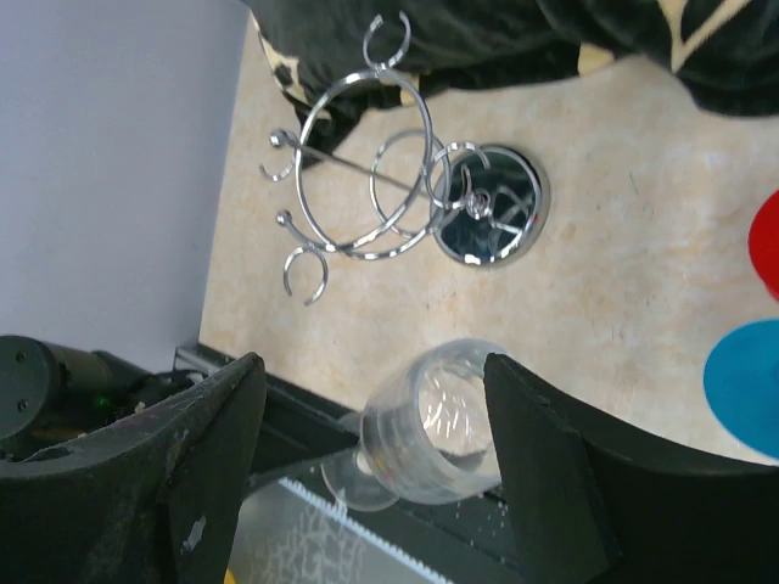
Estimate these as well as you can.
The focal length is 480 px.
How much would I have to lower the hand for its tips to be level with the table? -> about 39.7 centimetres
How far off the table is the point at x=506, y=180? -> about 1.8 centimetres
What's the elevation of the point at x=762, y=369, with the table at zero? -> about 1.7 centimetres
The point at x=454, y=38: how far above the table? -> about 9.6 centimetres
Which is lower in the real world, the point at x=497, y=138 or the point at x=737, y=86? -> the point at x=497, y=138
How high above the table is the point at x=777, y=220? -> about 16.6 centimetres
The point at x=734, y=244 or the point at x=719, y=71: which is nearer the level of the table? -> the point at x=734, y=244
